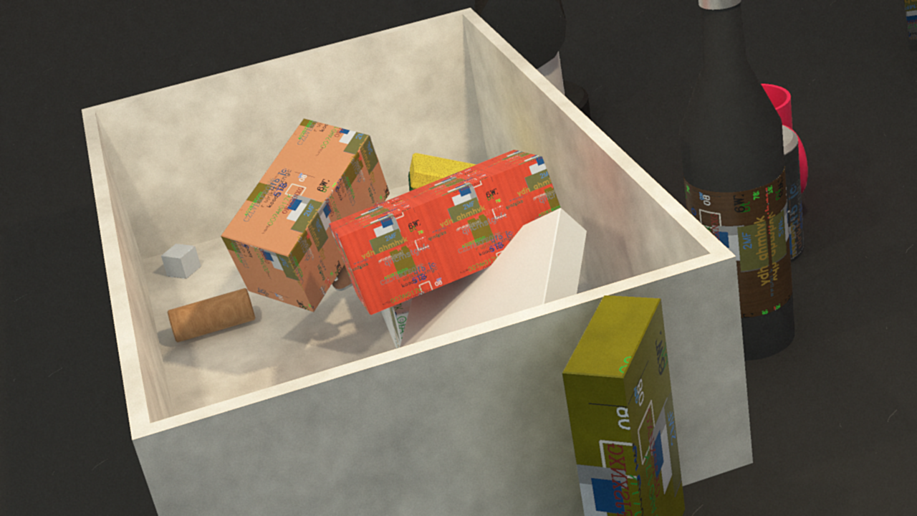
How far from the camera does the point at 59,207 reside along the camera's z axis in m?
1.595

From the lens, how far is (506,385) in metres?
0.910

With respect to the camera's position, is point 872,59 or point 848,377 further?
point 872,59

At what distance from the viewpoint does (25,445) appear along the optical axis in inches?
46.36

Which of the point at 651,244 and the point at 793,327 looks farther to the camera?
the point at 793,327

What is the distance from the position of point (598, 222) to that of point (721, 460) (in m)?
0.252

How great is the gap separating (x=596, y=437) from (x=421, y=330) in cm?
24.7

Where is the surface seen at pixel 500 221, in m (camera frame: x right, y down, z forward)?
(0.031, -0.027, 1.043)

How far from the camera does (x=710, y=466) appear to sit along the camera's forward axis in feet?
3.247

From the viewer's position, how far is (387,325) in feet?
4.054

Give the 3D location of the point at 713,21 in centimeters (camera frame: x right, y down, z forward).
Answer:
(18.1, -16.8, 100.0)

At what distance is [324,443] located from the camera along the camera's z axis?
890 millimetres

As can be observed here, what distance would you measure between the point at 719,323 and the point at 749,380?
165mm

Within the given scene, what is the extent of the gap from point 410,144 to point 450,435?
0.602 metres

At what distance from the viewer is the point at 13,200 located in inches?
64.38

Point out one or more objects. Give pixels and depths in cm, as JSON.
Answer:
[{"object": "box", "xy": [301, 212], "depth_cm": 114.3}, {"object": "cube", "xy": [180, 261], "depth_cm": 137.4}]

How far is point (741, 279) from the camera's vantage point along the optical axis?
1.074 metres

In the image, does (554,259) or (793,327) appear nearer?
(554,259)
